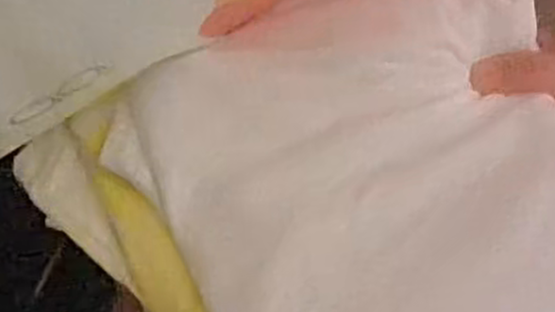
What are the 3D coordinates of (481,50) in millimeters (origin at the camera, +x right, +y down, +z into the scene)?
(95, -50, 340)

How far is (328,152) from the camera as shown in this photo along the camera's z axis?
1.050 ft

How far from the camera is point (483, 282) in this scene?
0.290 meters

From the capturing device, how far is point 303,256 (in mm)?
302

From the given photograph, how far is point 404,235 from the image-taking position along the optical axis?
0.989 ft

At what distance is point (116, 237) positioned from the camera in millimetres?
325

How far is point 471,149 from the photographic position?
0.312 metres

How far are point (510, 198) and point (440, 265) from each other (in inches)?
1.59

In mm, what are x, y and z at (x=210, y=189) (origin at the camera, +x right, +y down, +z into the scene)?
(-27, 14, 312)

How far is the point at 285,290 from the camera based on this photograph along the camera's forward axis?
297 mm

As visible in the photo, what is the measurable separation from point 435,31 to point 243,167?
0.107m

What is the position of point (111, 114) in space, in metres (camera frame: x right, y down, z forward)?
(-0.071, -0.018, 0.338)

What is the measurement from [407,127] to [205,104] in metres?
0.088

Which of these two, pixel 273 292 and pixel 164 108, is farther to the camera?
pixel 164 108

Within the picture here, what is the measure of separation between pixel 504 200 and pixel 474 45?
3.18 inches

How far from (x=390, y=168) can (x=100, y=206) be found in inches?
4.91

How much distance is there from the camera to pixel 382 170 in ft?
1.029

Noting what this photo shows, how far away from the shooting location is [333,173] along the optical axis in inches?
12.42
